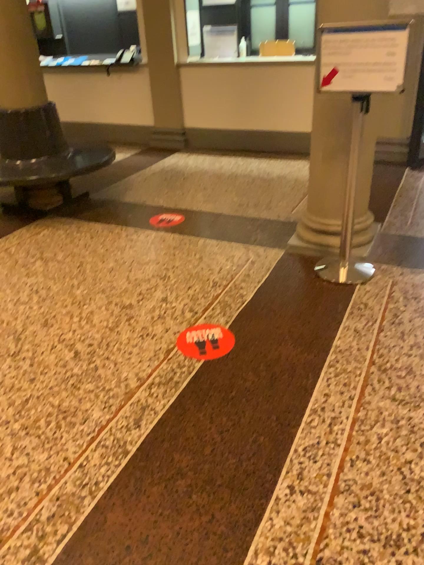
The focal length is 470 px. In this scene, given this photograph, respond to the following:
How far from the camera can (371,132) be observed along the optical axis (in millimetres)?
2869

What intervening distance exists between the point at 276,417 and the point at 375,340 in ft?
2.40

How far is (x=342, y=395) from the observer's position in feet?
6.57

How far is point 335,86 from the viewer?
2.40 m

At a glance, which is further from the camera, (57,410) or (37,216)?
(37,216)

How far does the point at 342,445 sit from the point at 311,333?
0.74 m

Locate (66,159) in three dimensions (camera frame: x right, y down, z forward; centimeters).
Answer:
(-125, -102, 405)

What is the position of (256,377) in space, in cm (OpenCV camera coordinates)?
(21, 46, 214)

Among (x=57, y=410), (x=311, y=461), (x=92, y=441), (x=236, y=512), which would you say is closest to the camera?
(x=236, y=512)

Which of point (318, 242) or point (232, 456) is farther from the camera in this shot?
point (318, 242)

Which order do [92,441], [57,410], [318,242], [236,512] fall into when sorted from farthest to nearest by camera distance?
1. [318,242]
2. [57,410]
3. [92,441]
4. [236,512]

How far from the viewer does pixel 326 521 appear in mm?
1508

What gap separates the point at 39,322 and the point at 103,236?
122 centimetres

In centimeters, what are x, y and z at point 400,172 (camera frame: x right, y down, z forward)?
(188, -104, 466)

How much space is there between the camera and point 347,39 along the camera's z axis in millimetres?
2326

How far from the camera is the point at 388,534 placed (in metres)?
1.46

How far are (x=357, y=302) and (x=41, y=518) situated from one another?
6.18ft

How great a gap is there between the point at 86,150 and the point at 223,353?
281 centimetres

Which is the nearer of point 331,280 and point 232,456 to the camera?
point 232,456

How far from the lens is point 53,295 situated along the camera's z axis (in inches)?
114

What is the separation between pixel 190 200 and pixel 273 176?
103 cm

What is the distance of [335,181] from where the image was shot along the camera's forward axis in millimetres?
2957

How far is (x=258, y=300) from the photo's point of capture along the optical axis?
8.96ft
